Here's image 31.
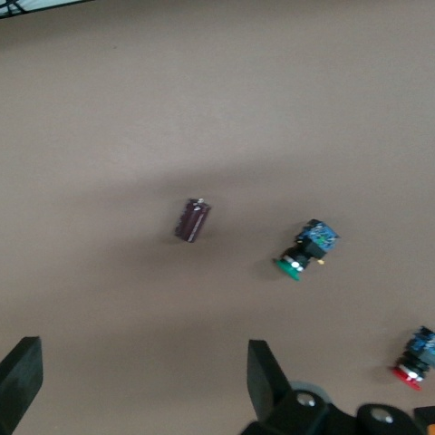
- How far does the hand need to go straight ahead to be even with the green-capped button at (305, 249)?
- The remaining forward travel before the fingers are even with the green-capped button at (305, 249) is 280 millimetres.
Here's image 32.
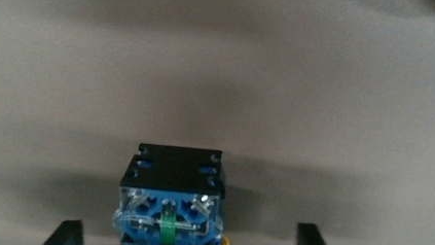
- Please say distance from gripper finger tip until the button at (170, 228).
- Measured at the fingertips, my distance to the button at (170, 228) is 33 millimetres.
